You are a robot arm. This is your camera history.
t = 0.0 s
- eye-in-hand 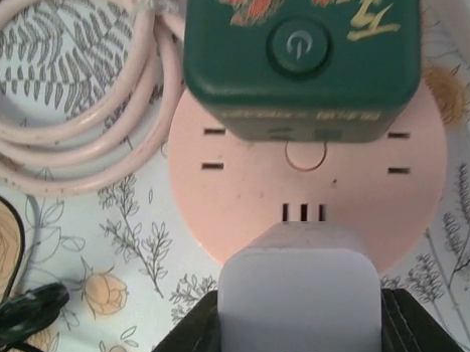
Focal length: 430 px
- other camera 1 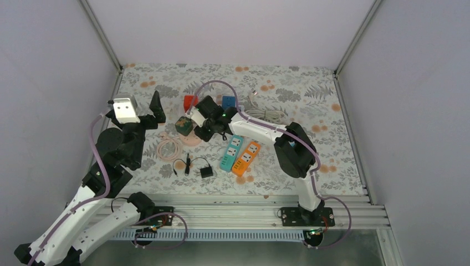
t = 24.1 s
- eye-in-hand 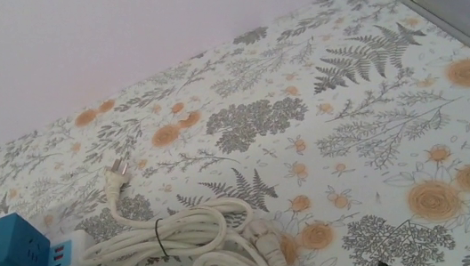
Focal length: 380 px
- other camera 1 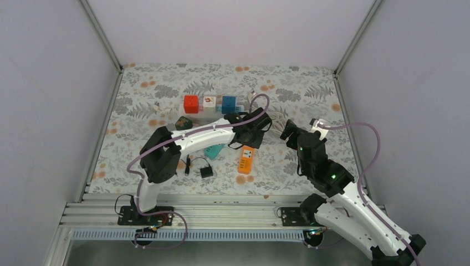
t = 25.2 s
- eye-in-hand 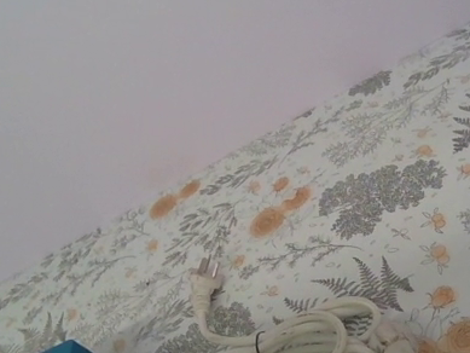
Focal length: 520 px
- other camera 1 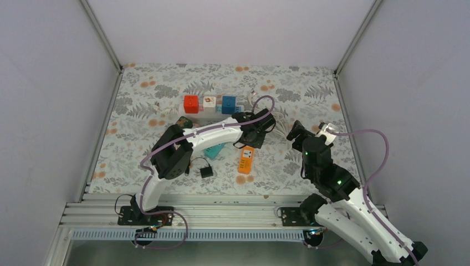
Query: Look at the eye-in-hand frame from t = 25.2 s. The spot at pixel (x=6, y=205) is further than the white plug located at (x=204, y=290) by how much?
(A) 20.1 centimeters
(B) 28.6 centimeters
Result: A
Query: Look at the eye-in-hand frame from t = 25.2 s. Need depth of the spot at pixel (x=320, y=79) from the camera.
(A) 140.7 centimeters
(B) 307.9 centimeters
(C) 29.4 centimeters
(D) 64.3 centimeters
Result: D
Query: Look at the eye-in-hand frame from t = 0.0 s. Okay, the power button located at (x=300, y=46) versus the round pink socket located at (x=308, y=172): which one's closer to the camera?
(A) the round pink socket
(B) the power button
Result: B
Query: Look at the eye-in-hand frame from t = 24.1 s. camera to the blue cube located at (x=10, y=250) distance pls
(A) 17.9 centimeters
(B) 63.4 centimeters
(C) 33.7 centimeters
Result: C
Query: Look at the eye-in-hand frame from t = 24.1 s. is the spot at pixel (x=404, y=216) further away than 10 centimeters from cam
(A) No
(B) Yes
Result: B
